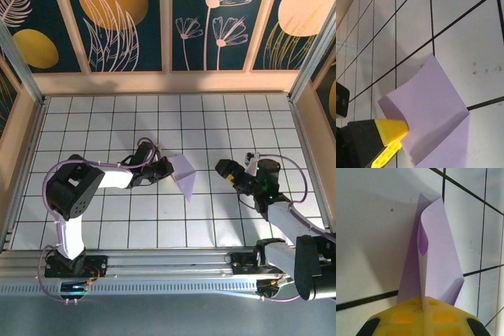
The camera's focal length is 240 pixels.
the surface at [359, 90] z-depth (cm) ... 51
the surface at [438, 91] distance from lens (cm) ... 27
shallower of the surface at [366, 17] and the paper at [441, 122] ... paper at [441, 122]
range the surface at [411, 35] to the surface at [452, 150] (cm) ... 18
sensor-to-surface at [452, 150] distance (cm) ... 23
